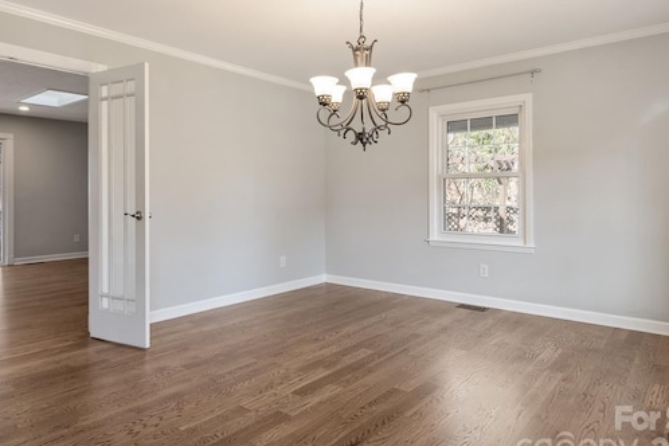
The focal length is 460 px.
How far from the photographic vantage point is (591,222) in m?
4.18

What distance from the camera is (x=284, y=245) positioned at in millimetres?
5553

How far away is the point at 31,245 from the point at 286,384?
727cm

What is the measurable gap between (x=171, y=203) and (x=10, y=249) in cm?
526

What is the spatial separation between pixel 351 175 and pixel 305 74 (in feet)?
4.50

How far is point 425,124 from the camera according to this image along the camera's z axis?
5128mm

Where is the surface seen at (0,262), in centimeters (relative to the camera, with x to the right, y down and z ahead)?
(-566, 66, 771)

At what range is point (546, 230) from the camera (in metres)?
4.43

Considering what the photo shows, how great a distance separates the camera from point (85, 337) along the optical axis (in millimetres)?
3827

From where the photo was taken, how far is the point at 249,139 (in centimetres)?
506

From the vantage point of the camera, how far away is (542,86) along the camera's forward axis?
438 cm

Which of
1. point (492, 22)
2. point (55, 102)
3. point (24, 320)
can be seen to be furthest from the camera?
point (55, 102)

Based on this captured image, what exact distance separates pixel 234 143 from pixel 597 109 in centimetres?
351

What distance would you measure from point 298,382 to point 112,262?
1946mm

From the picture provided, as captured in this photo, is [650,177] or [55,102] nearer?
[650,177]

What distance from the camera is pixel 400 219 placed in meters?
5.40

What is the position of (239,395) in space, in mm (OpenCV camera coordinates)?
(-553, 1000, 2723)

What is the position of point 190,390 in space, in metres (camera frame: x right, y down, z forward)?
(-0.87, 1.00, 2.80)

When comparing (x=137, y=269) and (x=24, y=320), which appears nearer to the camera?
(x=137, y=269)

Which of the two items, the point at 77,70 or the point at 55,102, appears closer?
the point at 77,70

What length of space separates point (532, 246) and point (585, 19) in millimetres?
2047

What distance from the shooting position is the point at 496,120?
15.5ft

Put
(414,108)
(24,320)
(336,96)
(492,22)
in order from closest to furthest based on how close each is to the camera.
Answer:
(336,96) → (492,22) → (24,320) → (414,108)
